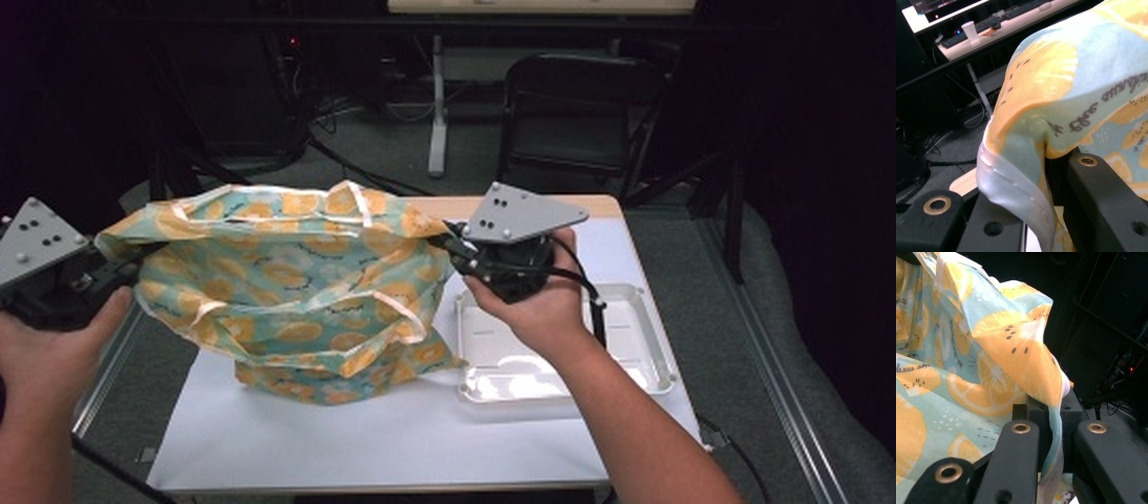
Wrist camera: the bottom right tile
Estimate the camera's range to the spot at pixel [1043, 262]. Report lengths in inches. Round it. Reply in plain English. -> The spot at pixel [1043, 262] sits 52 inches from the camera.
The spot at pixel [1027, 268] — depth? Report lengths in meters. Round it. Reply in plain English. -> From the lens, the spot at pixel [1027, 268] is about 1.31 meters away.
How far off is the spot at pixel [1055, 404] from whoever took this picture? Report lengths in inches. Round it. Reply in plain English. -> The estimated depth of the spot at pixel [1055, 404] from the camera is 3 inches.
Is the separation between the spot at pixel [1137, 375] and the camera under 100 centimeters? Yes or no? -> No.
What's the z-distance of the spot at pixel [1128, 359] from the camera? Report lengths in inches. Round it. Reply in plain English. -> From the viewpoint of this photo, the spot at pixel [1128, 359] is 78 inches away.
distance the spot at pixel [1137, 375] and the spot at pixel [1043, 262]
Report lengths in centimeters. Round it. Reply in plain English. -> A string stretched from the spot at pixel [1137, 375] to the spot at pixel [1043, 262] would measure 130 centimeters.
